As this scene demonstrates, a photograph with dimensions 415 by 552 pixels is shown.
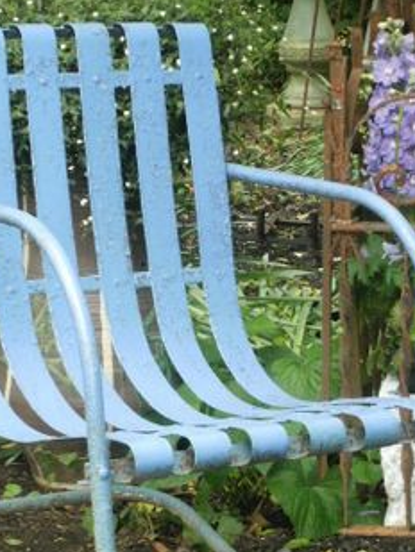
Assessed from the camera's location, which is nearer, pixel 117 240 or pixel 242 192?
pixel 117 240

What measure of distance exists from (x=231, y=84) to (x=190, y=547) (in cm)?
153

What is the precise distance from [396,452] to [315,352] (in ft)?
1.37

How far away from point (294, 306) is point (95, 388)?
1.93 m

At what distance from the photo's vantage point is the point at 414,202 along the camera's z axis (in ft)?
12.0

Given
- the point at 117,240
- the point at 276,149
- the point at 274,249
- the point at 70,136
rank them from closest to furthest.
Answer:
the point at 117,240 < the point at 70,136 < the point at 274,249 < the point at 276,149

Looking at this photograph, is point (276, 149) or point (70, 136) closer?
point (70, 136)

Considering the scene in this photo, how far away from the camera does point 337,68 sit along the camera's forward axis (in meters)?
3.69

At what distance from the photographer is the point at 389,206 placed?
11.0 feet

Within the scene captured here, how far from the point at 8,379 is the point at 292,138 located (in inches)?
118

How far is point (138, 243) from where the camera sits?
444 cm

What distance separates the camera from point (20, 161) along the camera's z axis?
4250 millimetres

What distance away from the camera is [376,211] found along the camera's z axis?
339 cm

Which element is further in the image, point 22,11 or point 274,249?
point 274,249

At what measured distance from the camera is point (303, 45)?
7707 millimetres

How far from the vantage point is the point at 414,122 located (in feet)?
11.9

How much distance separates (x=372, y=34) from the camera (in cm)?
400

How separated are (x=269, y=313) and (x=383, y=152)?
3.44ft

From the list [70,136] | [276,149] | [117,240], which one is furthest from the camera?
[276,149]

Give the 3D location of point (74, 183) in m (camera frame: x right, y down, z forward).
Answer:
(-0.31, -0.22, 4.41)

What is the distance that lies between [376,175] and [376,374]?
1.68 feet

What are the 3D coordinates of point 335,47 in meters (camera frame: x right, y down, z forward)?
(0.26, -0.46, 3.74)

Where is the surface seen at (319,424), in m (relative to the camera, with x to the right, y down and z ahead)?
(0.18, 0.24, 3.01)
